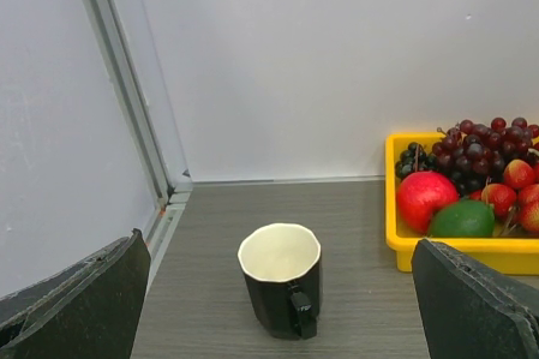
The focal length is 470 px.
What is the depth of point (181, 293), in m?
0.59
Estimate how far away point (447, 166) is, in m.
0.63
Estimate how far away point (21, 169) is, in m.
0.49
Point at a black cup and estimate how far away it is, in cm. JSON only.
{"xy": [281, 257], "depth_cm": 51.4}
